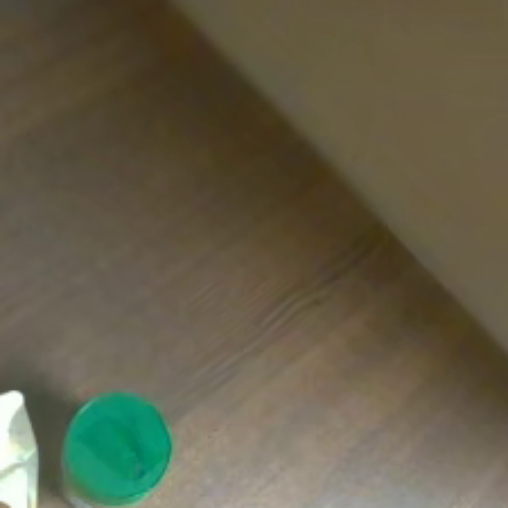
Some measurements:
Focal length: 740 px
Operator: How wide is the green-lidded jar at pixel (x=118, y=436), so I know how far to open the claw?
Robot: 0.065 meters
Operator: please estimate depth for the green-lidded jar at pixel (x=118, y=436)
Robot: 0.453 meters
